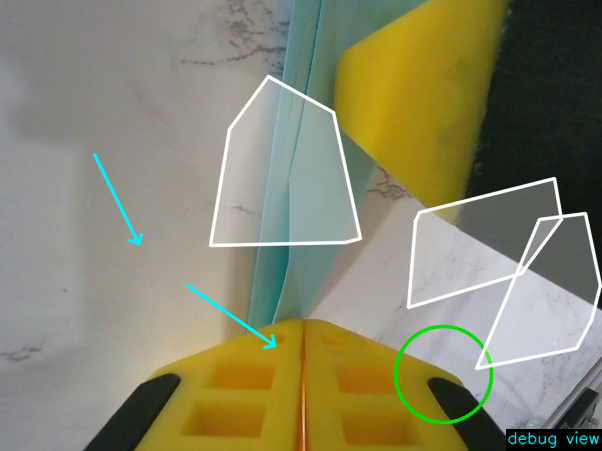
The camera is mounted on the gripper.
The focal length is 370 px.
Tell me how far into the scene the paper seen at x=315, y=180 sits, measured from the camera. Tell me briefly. Maybe 8.6 cm.
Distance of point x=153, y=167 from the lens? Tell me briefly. Around 6.4 cm.
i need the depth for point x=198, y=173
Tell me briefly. Around 6.9 cm.
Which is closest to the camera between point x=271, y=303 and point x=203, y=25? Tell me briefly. Should be point x=203, y=25.
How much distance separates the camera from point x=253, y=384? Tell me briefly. 7.1 cm from the camera.
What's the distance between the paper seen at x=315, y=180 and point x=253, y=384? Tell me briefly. They're about 4.6 cm apart.
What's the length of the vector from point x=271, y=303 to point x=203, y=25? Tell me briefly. I get 6.0 cm.
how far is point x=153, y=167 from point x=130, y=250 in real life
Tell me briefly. They're about 1.5 cm apart.
